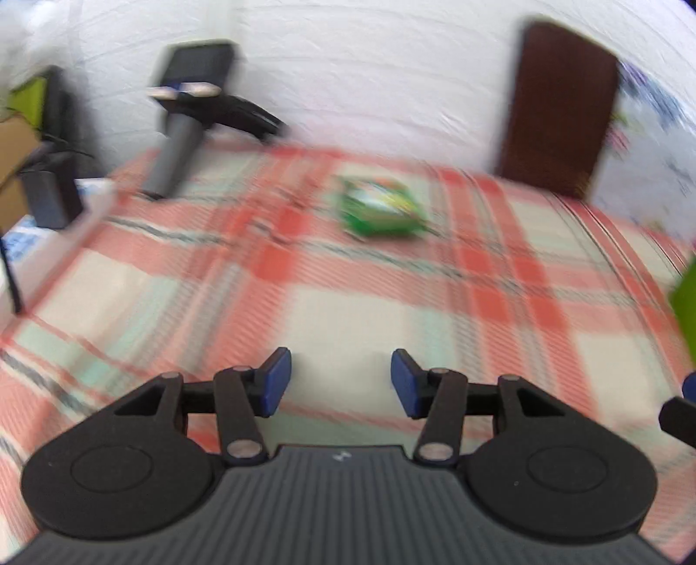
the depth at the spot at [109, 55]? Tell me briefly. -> Estimated at 12 inches.
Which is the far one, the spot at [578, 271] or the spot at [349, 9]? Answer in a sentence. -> The spot at [349, 9] sits farther back.
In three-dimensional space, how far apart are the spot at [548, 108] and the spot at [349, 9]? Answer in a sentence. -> They're about 11 inches apart.
